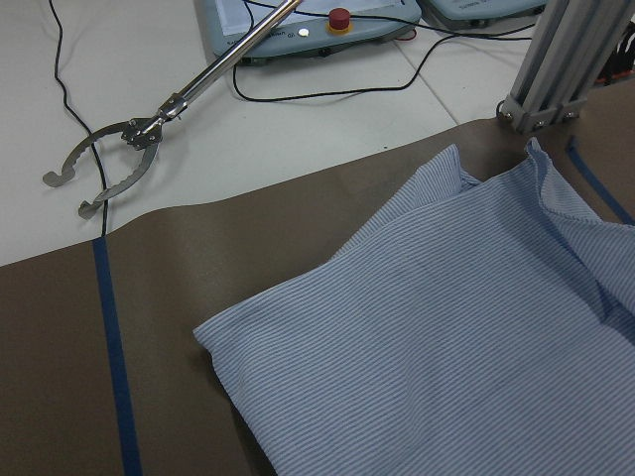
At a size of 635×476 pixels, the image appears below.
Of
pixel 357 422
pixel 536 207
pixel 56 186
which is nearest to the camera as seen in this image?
pixel 357 422

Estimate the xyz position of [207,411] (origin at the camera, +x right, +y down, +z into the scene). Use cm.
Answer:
(-7.0, 10.8, 29.2)

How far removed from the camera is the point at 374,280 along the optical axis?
335mm

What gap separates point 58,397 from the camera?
29.8cm

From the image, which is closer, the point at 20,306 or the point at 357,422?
the point at 357,422

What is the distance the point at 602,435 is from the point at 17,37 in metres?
0.85

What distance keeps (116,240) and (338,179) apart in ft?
0.61

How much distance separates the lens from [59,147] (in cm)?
56.3

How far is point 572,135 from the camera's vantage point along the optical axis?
0.41m

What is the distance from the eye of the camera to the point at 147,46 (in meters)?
0.67

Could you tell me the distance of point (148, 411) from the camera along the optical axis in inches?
11.54

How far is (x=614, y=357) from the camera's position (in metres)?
0.30

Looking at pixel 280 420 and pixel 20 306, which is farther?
pixel 20 306

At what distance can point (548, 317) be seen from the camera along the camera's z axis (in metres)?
0.32

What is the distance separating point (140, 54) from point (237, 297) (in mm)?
486

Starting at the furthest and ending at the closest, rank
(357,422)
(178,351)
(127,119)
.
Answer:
(127,119), (178,351), (357,422)

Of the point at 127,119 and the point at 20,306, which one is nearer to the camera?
the point at 20,306

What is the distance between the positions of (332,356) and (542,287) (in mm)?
161

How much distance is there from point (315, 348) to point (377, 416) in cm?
5.9

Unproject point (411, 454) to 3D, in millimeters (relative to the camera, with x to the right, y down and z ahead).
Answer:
(55, 127, 274)

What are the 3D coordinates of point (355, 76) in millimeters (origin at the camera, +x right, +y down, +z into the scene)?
(51, -222, 624)

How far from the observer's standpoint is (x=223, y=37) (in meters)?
0.63

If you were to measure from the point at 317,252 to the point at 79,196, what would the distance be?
1.054 feet
